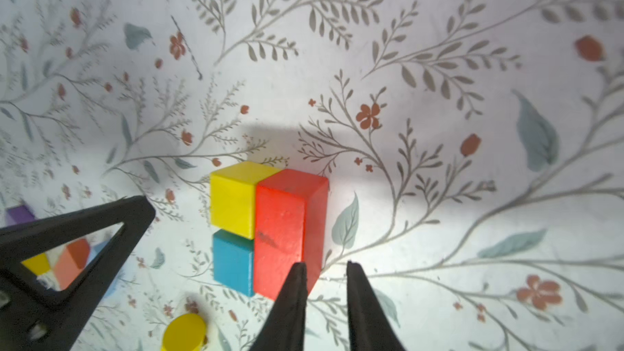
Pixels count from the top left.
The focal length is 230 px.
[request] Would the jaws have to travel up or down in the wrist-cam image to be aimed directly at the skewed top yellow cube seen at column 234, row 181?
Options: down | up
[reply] up
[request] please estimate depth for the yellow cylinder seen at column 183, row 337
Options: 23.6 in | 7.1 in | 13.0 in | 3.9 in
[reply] 7.1 in
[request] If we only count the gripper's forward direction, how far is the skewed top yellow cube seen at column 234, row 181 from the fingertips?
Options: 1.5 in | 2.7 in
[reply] 1.5 in
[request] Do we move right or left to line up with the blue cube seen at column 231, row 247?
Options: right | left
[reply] left
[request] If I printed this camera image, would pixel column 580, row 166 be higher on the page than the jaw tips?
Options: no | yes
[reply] yes
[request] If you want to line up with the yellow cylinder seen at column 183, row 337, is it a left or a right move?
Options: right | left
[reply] left
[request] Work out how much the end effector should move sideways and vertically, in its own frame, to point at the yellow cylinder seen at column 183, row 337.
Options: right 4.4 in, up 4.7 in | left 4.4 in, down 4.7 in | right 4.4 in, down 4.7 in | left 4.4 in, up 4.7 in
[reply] left 4.4 in, down 4.7 in
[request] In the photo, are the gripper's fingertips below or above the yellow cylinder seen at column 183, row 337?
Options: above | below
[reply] above
